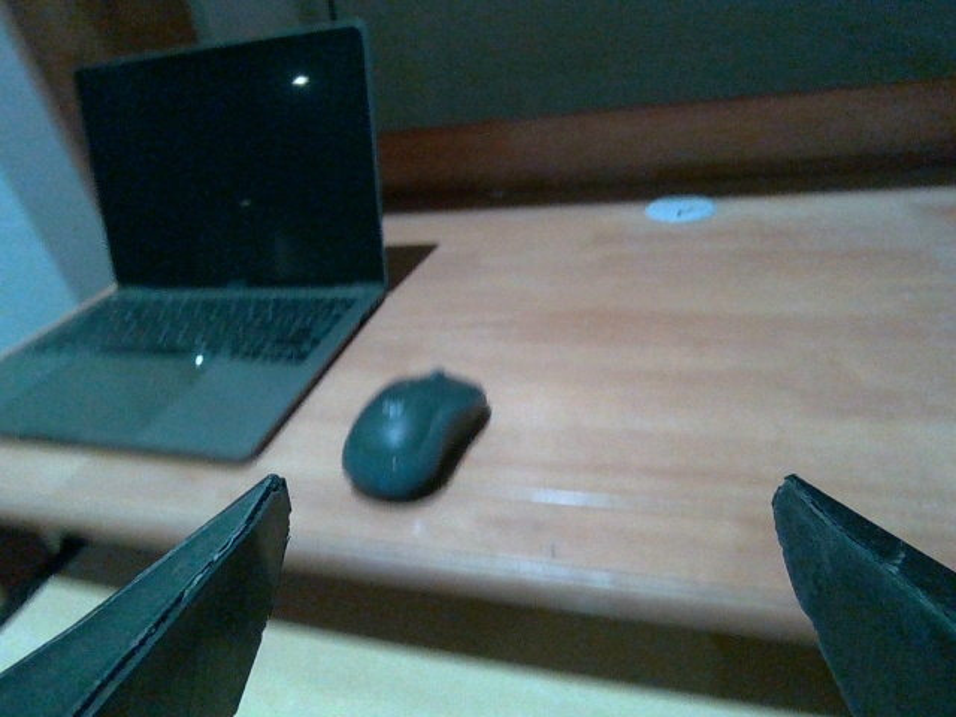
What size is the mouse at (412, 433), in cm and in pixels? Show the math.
True size ≈ 7.8 cm
Edges: (370, 495), (451, 376)
Size in pixels = √((451 − 370)² + (495 − 376)²) = 144 px
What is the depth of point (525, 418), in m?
0.345
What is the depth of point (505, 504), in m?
0.290
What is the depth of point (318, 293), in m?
0.506
